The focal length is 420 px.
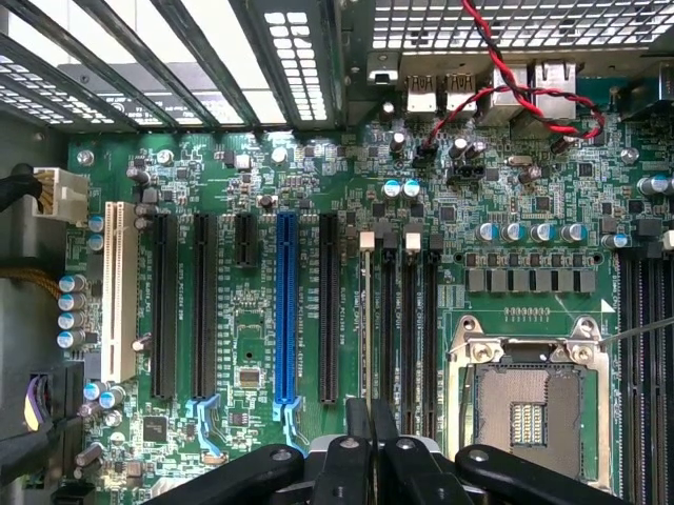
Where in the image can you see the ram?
(365, 317)

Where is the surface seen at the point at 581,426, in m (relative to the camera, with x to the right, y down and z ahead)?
(0.117, 0.081, 0.196)

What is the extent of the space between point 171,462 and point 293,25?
203 mm

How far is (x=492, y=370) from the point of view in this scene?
198 millimetres

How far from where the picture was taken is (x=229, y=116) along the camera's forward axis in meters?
0.20

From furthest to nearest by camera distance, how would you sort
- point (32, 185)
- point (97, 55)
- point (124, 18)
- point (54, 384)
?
point (54, 384) → point (32, 185) → point (97, 55) → point (124, 18)

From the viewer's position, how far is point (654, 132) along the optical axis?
0.655 feet

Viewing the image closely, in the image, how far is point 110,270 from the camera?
195 mm

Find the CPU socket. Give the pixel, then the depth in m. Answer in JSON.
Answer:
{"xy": [527, 400], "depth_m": 0.197}

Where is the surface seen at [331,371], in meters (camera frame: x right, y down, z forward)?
(-0.002, 0.055, 0.200)

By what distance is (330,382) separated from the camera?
19.9 centimetres

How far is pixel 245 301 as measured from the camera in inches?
8.14

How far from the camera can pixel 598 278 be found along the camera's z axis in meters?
0.20

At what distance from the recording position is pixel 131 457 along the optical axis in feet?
0.68

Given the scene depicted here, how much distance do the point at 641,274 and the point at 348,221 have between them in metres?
0.14

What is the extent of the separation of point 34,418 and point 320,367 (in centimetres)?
12.3

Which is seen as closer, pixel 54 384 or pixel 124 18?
pixel 124 18

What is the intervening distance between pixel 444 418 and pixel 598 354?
79 mm

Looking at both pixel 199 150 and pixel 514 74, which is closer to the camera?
pixel 514 74
